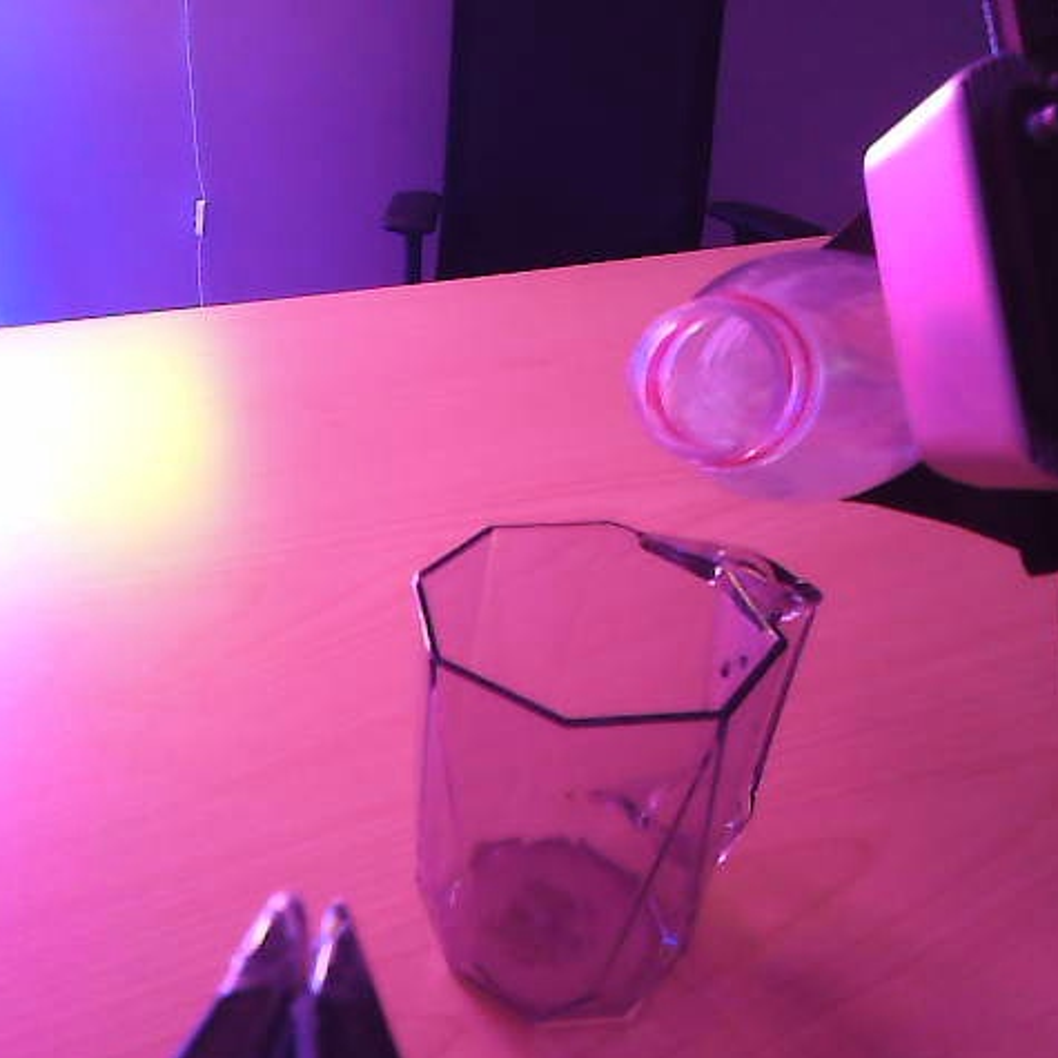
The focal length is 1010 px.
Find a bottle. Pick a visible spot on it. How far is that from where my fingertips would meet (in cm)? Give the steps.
Where the fingertips would meet: at (312, 942), depth ≈ 9.5 cm
Bottle: at (760, 379), depth ≈ 19.6 cm
Ahead = object depth - fingertip depth = 19.6 - 9.5 = 10.1 cm
Right of the fingertips ≈ 7.7 cm
Down from the fingertips ≈ -6.8 cm
Total distance = √(ahead² + right² + down²) = √(10.1² + 7.7² + (-6.8)²) = 14.4 cm
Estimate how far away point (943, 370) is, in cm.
18.9
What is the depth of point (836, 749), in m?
0.339
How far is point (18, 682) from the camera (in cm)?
35.8
